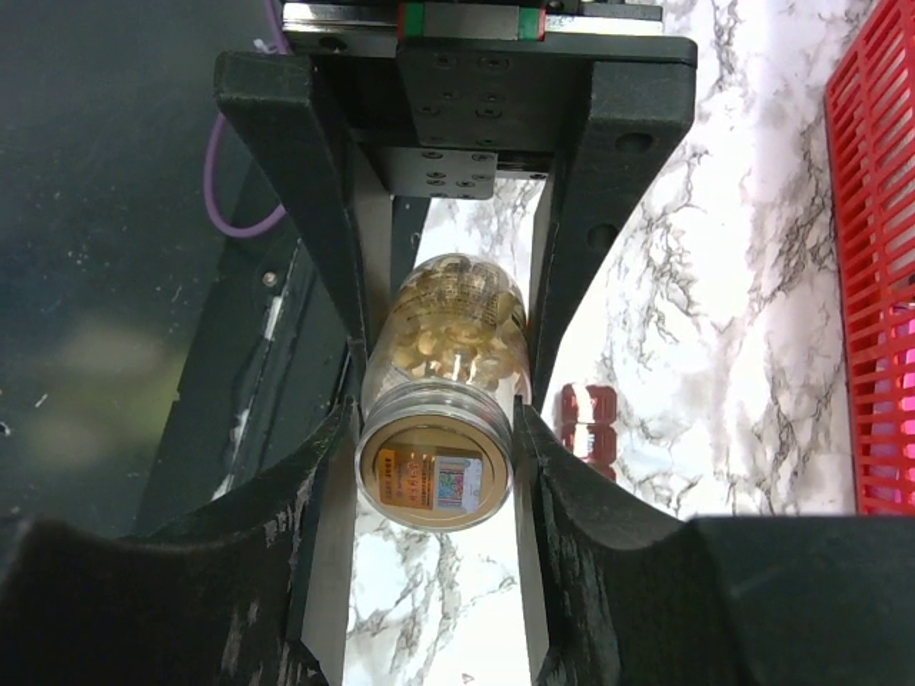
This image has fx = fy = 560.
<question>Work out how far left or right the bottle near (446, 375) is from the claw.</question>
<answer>Roughly 2 millimetres right for the bottle near (446, 375).</answer>
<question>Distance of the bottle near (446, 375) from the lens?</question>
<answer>Depth: 149 millimetres.</answer>
